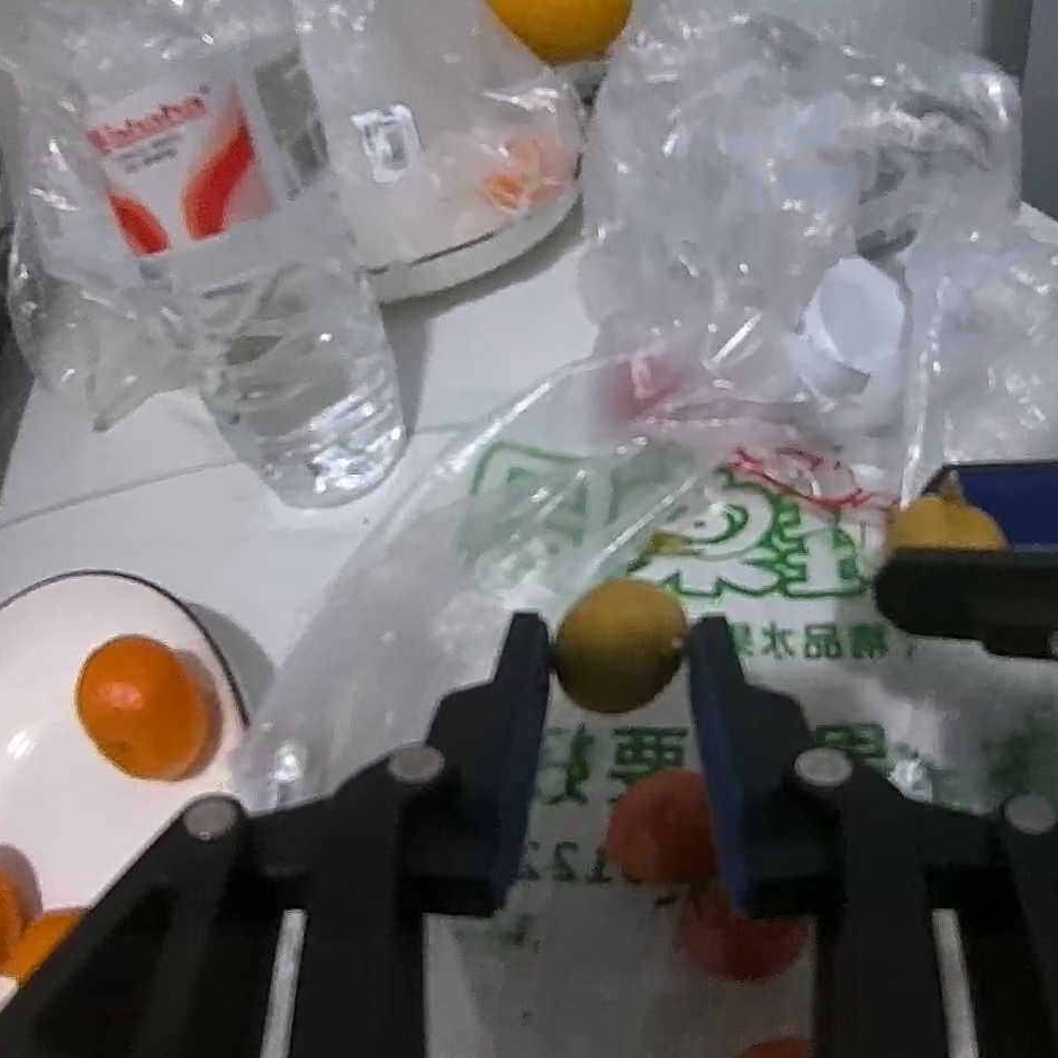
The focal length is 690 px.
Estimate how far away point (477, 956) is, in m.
0.129
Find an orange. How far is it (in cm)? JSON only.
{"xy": [141, 701], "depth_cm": 13.7}
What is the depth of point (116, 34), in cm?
11.3
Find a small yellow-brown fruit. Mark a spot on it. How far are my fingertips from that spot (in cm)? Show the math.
Where the fingertips would meet: pixel (613, 644), depth ≈ 13.1 cm
Small yellow-brown fruit: pixel (621, 640), depth ≈ 11.6 cm
Forward = object depth - fingertip depth = 11.6 - 13.1 = -1.5 cm
Right of the fingertips ≈ 0.1 cm
Down from the fingertips ≈ -0.5 cm
Total distance = sqrt(forward^2 + right^2 + down^2) = sqrt((-1.5)^2 + 0.1^2 + (-0.5)^2) = 1.6 cm
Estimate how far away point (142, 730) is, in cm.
13.6
